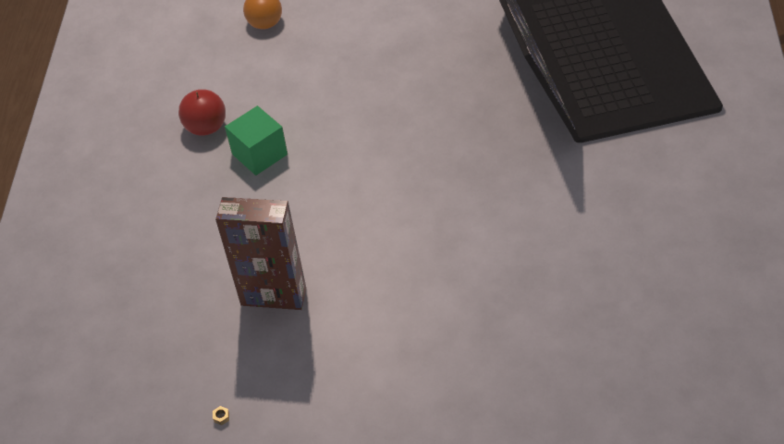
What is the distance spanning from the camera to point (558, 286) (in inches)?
61.68

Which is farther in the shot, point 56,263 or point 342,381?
point 56,263

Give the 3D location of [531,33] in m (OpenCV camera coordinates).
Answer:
(0.220, -0.298, 1.842)

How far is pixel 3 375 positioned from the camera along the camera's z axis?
1536 millimetres

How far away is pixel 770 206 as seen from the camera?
5.340ft

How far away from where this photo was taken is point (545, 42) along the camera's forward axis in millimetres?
1849

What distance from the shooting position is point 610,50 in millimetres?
1826

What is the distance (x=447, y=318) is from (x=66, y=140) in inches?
26.78

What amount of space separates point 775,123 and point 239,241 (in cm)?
82.1

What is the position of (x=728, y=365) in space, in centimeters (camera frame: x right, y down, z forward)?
(42.6, 18.2, 147.3)

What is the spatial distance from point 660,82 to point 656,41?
9.3cm

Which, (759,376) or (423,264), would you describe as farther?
(423,264)

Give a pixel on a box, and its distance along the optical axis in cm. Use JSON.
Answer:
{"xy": [262, 252], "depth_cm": 147.7}

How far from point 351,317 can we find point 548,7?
26.11 inches

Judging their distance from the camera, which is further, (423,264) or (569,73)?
(569,73)

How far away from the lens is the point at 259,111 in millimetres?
1725

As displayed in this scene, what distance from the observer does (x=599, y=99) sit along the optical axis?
1761 mm

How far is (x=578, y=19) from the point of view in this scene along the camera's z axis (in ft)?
6.16

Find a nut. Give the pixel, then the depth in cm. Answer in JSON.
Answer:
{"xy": [219, 412], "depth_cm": 147.4}
